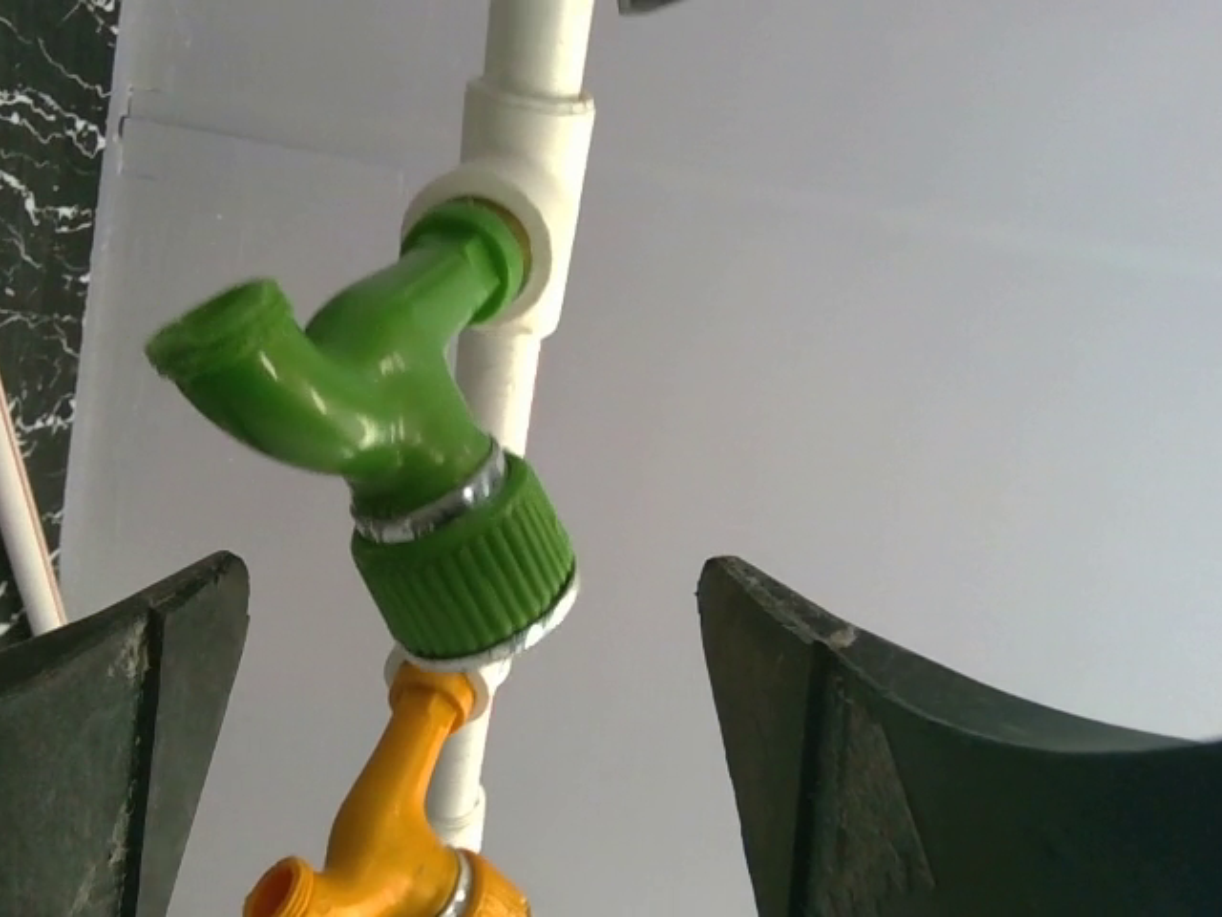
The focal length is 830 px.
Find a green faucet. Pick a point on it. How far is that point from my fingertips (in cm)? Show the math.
Where the fingertips would meet: pixel (469, 565), depth ≈ 14.9 cm
Green faucet: pixel (335, 392), depth ≈ 12.3 cm
Ahead = object depth − fingertip depth = 12.3 − 14.9 = -2.6 cm
Right of the fingertips ≈ -1.9 cm
Down from the fingertips ≈ -2.9 cm
Straight-line distance = √(ahead² + right² + down²) = √((-2.6)² + (-1.9)² + (-2.9)²) = 4.3 cm
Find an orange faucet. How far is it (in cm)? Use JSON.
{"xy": [390, 877], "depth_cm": 22.2}
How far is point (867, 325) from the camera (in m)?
0.625
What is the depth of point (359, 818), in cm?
22.9
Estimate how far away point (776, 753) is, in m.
0.106
